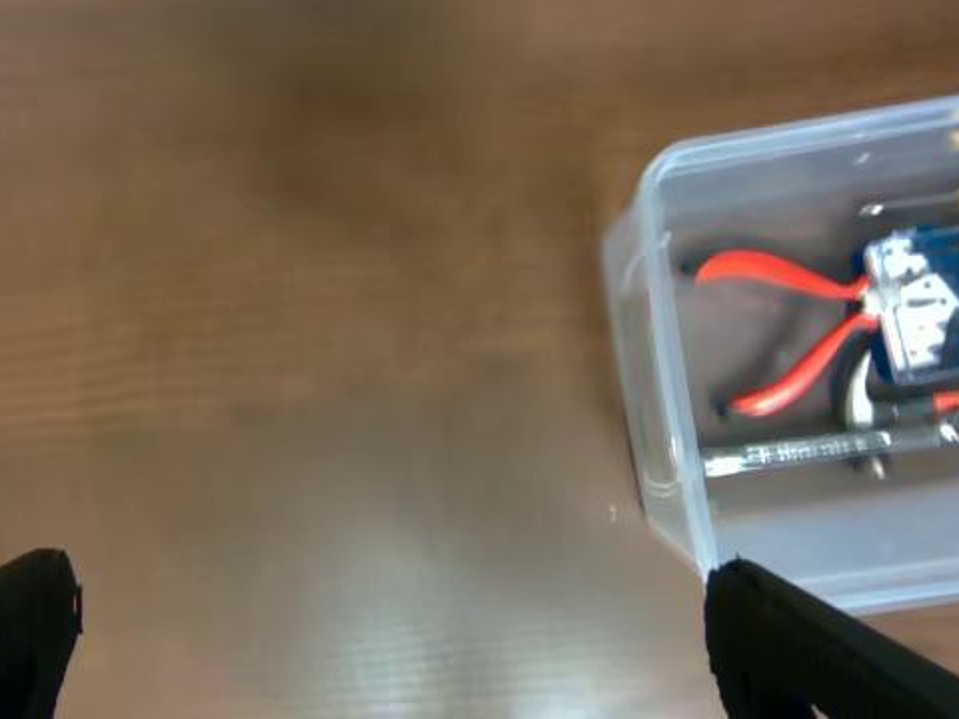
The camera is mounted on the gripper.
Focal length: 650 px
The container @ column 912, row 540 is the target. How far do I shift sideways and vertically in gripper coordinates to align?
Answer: Right: 27.0 centimetres, down: 15.9 centimetres
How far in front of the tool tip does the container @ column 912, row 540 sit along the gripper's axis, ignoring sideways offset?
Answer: 18.9 centimetres
